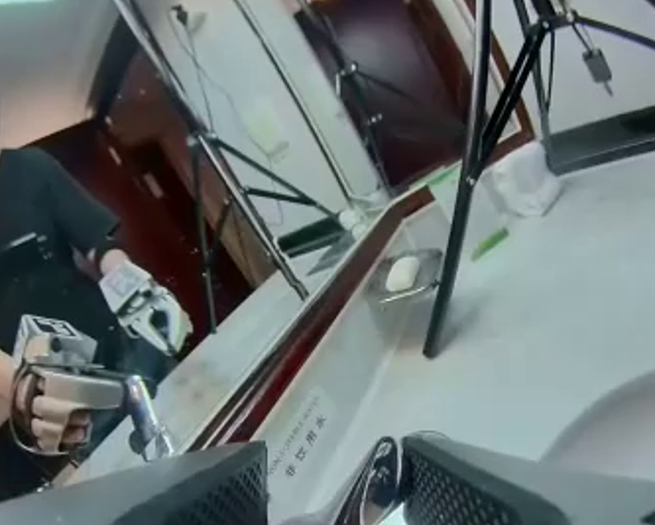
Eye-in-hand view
farther from lens, the point at <512, 445> or the point at <410, 278> = The point at <410, 278>.
farther target (the point at <443, 313>, the point at <217, 179>) = The point at <217, 179>.
sensor-to-point at <465, 352> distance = 29.7 centimetres.
the point at <305, 449> camera distance = 22.9 centimetres.
the point at <376, 429> depth from viewpoint = 26.3 centimetres.
